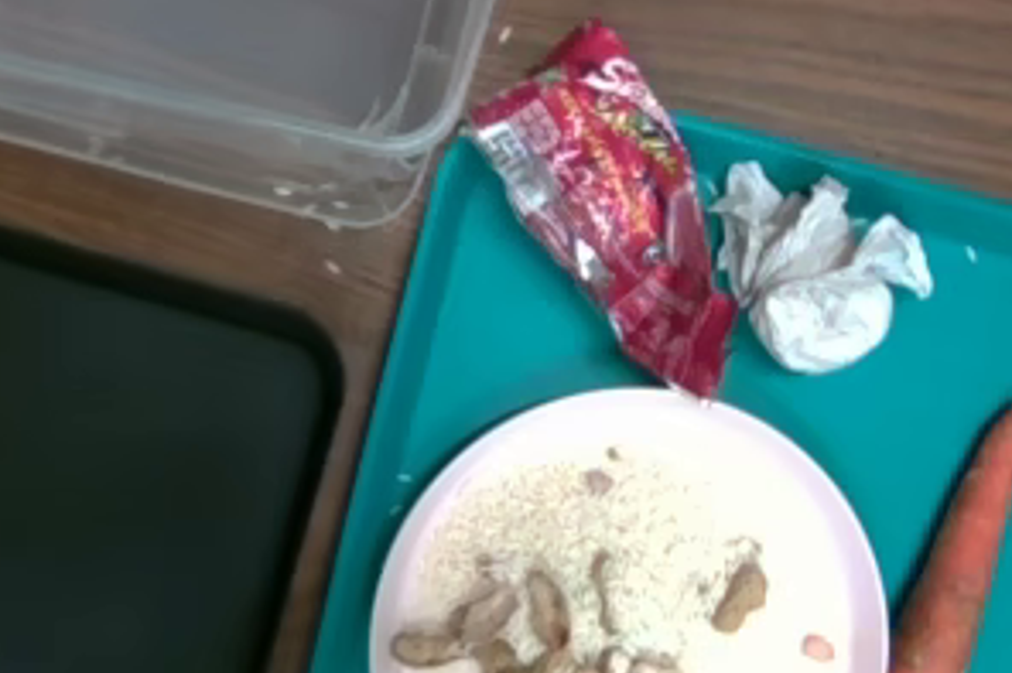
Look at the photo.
Q1. how big is the red wrapper lengthwise
Measure in cm. Roughly is fine.
A1. 12 cm.

Q2. Could a parallel gripper set to 10 cm close around the red wrapper? (Y/N)
A2. Y.

Q3. how far is the red wrapper @ 579,145 from the carrot @ 945,609 in real life
Measure in cm. Roughly is fine.
A3. 21 cm.

